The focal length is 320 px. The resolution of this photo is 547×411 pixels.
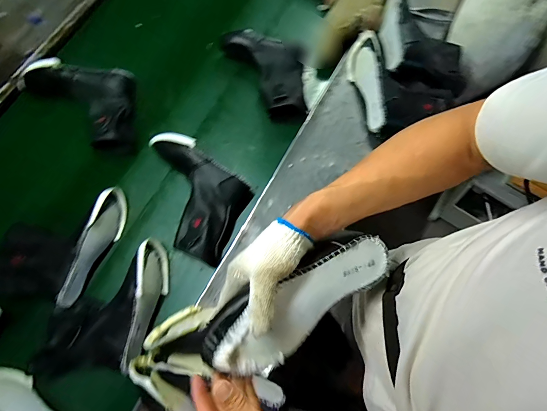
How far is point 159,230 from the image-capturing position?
83.5cm

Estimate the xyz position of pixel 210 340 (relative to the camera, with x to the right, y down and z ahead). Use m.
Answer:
(-0.071, 0.151, 0.355)

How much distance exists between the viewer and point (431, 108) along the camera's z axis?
85.7 cm

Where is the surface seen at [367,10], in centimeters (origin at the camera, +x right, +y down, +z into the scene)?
(25.8, -53.8, 86.8)

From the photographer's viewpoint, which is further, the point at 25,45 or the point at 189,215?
the point at 25,45

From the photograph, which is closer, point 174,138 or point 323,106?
point 174,138

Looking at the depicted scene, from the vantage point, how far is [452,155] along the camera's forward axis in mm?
344

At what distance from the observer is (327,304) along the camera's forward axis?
1.308ft

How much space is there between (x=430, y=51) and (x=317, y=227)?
76.4cm

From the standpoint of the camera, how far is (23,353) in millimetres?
768

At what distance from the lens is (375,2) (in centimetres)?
88.0

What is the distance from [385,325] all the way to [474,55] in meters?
0.999

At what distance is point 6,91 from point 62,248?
46.8cm

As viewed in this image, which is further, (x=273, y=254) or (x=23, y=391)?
(x=23, y=391)

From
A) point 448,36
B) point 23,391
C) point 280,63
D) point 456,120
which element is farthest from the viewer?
point 448,36

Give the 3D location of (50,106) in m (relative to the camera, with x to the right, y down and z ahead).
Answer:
(-0.605, -0.268, 0.855)

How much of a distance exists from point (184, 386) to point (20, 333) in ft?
1.542

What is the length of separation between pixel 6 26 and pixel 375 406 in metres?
1.306

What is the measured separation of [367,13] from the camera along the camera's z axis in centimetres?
87.5

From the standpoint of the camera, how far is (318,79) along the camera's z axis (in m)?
1.008

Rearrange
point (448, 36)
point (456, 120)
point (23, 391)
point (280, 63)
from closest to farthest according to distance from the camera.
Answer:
point (456, 120) → point (23, 391) → point (280, 63) → point (448, 36)

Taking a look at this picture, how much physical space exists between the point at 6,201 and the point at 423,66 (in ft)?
3.766

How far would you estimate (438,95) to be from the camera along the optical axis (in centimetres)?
85.9
